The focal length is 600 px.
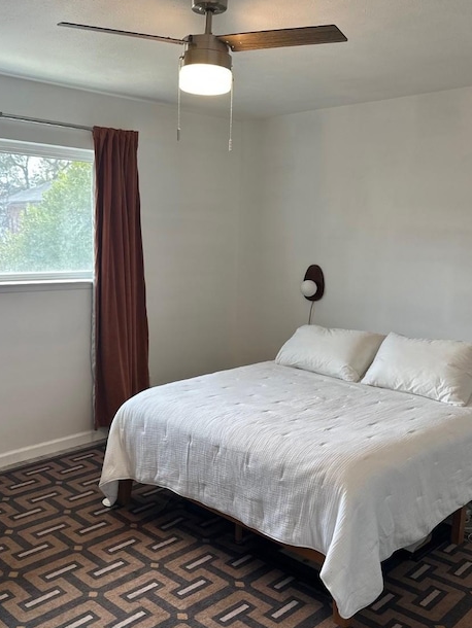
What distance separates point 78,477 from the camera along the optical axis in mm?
3593

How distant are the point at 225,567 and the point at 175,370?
2.25 m

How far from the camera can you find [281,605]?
2.40m

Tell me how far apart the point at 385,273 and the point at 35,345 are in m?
2.46

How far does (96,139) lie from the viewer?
3929mm

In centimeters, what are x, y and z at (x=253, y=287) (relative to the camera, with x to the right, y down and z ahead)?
(14, -22, 509)

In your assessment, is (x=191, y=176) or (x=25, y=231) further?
(x=191, y=176)

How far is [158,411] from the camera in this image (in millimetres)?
2997

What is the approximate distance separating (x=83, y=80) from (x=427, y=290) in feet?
8.56

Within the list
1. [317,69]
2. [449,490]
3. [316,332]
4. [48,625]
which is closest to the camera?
[48,625]

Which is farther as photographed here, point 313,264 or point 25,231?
point 313,264

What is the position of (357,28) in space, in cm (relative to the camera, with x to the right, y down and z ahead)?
(54, -127, 271)

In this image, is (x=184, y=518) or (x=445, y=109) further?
(x=445, y=109)

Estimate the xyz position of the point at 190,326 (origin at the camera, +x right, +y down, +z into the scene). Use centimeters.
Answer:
(-38, 11, 482)

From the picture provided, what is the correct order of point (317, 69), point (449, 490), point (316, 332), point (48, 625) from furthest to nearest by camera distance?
point (316, 332)
point (317, 69)
point (449, 490)
point (48, 625)

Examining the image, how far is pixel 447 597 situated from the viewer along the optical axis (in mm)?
2520

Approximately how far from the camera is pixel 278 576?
2613 millimetres

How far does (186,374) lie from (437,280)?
2053 mm

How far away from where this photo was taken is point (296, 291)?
4.82 meters

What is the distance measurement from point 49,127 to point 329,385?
7.84 ft

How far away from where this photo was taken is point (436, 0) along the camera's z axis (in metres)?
2.38

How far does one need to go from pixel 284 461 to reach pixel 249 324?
273 cm

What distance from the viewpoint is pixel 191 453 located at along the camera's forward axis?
2782mm
